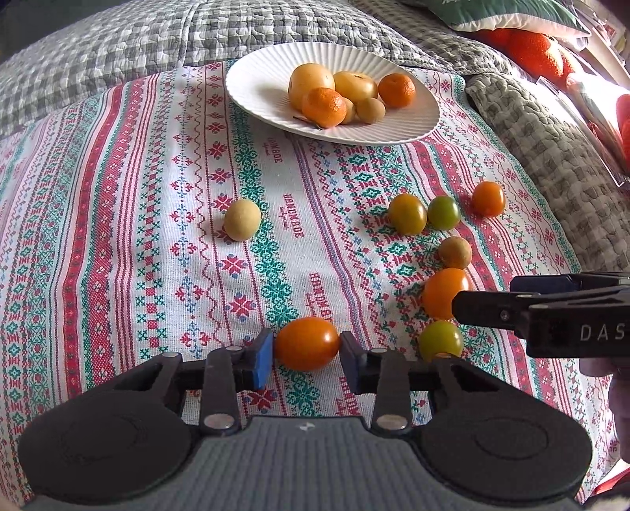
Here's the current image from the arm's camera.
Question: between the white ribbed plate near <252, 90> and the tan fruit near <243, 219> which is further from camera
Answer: white ribbed plate

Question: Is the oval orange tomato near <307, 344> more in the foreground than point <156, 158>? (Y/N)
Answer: Y

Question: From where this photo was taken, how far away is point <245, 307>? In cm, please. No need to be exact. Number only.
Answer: 17

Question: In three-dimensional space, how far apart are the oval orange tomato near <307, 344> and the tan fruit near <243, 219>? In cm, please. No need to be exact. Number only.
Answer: 9

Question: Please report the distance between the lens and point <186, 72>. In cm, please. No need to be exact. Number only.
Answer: 27

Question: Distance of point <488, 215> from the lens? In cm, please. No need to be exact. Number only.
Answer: 23

